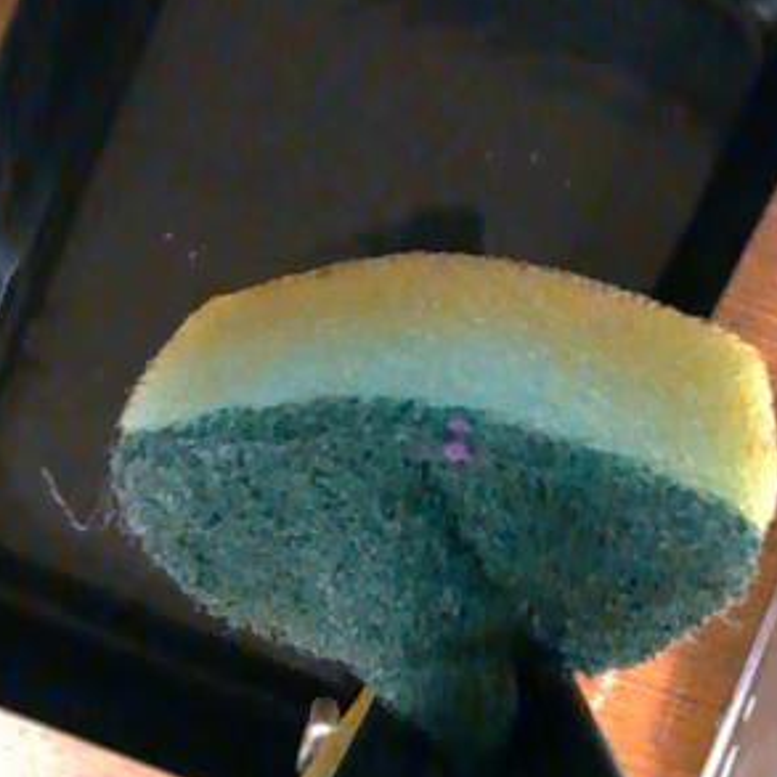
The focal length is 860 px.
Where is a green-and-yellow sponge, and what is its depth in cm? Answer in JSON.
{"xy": [446, 454], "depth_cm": 6.6}
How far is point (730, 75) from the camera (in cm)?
25.5
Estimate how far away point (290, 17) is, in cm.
24.6
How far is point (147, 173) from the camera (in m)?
0.250
